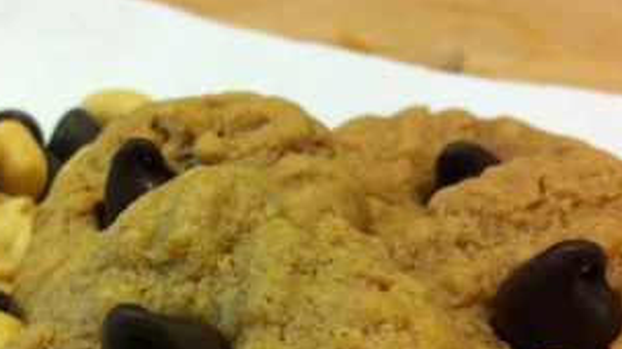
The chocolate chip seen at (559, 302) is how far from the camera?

around 0.131 m

